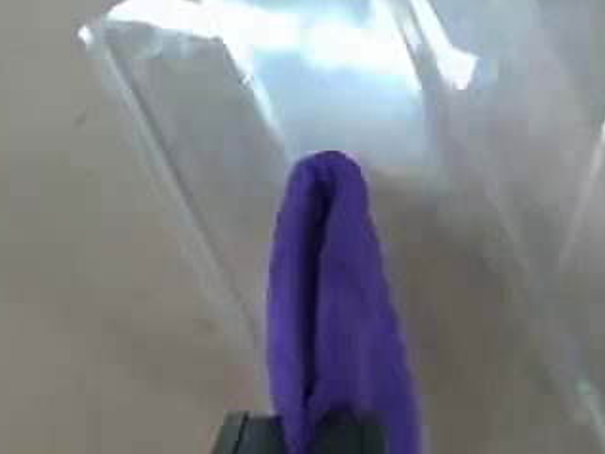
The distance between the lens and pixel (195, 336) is 0.460 meters.
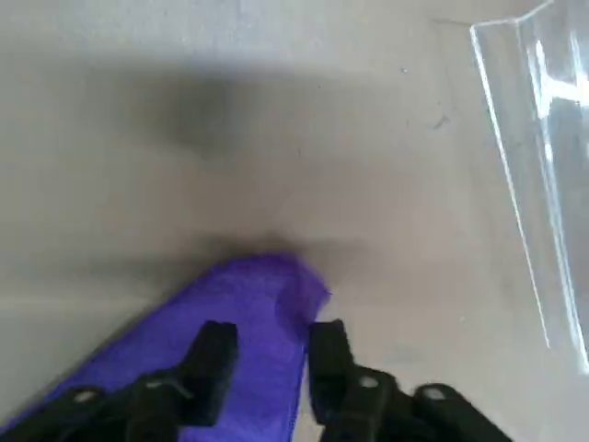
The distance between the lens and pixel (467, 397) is 0.321 meters.
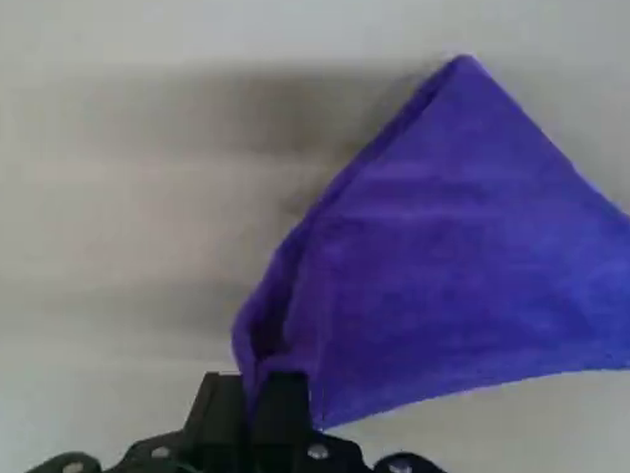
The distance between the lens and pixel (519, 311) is 0.224 meters.
